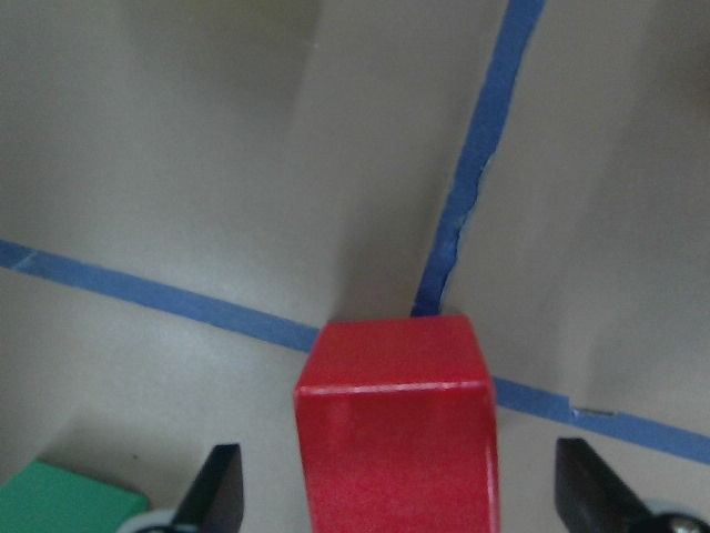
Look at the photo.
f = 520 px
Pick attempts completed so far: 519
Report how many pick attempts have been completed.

519 pick attempts

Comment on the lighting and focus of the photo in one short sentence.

The photo is dim and slightly blurry, with soft shadows.

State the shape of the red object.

Box-shaped, like a cube

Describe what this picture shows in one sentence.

A red block sits between the dark tips of a gripper on a pale surface marked with blue lines, with part of a green block at the lower left.

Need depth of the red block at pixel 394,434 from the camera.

12.6 centimeters

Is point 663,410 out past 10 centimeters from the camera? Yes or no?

yes

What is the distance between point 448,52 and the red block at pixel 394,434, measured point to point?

10.7 centimeters

